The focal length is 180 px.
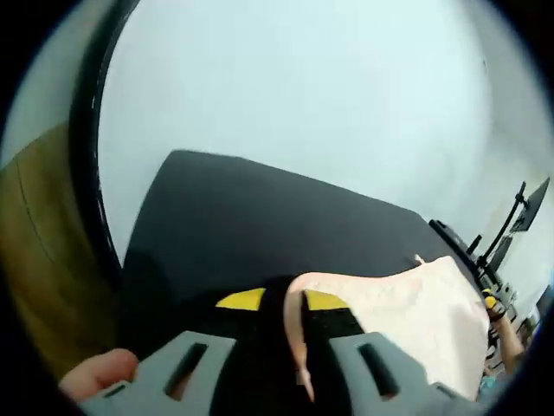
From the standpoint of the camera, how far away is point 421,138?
0.55 metres

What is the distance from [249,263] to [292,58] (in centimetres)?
38.7

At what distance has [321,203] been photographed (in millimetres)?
354

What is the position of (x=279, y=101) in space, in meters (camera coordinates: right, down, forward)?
(-0.004, -0.226, 0.343)

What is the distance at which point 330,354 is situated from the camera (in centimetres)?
4.9

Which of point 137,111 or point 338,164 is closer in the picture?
point 137,111

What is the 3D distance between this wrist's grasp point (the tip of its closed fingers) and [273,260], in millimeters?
56

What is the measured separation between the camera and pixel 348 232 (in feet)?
0.97

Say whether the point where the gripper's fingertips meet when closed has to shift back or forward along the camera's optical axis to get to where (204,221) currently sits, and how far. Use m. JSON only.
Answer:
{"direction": "forward", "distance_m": 0.061}

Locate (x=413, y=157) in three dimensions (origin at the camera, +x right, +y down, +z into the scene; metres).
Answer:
(0.555, -0.214, 0.599)

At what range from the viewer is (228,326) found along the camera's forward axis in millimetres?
67

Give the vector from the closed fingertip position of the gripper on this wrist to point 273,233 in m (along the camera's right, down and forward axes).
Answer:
(-0.007, -0.021, 0.092)

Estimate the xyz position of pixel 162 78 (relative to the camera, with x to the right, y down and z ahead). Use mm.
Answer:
(-224, -245, 225)

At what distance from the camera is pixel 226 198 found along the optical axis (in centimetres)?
23.6

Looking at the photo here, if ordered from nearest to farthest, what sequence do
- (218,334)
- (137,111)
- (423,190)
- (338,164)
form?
1. (218,334)
2. (137,111)
3. (338,164)
4. (423,190)

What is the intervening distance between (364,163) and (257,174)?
1.217 ft

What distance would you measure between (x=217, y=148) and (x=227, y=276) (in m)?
0.30

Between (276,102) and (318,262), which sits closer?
(318,262)

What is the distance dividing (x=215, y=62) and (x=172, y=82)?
90mm

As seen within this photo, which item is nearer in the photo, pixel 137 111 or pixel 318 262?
pixel 318 262

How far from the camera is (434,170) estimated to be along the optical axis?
732mm

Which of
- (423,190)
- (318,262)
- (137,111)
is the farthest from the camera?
(423,190)

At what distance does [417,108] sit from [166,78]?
76.3 cm

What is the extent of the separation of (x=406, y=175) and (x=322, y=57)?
0.60m

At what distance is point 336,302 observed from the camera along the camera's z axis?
0.09 m

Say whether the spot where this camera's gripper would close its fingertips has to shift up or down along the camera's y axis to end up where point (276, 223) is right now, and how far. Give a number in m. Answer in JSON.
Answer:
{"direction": "up", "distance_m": 0.031}

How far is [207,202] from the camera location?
0.21 meters
